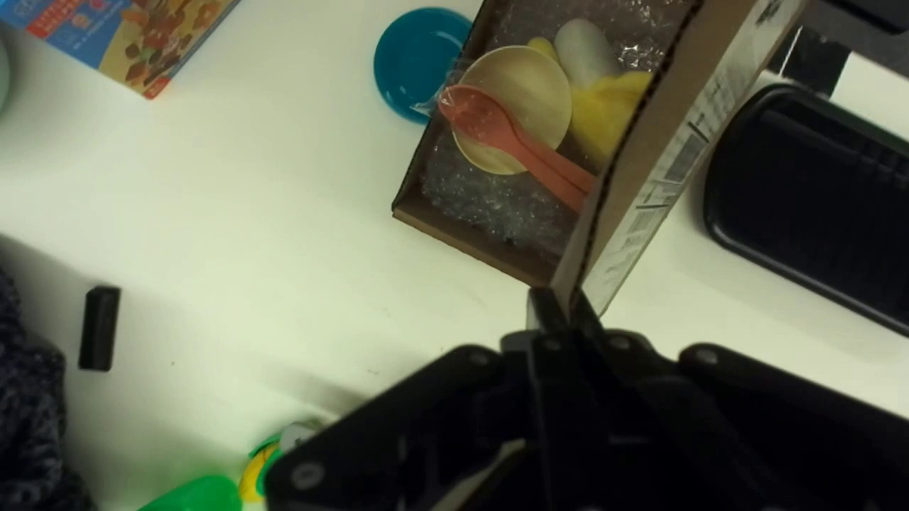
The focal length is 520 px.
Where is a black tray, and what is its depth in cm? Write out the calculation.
Pixel: (806, 192)
Opposite edges: (793, 280), (869, 123)
Size in the image = √((869 - 793)² + (280 - 123)²) = 174 px
Physical size ≈ 14.9 cm
Depth = focal length · physical size / size in the image = 520 · 14.9 / 174 = 44.5 cm
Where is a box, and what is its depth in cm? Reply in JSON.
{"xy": [133, 37], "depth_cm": 36.9}
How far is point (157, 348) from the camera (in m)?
0.44
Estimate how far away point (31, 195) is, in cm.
43.6
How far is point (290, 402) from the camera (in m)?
0.45
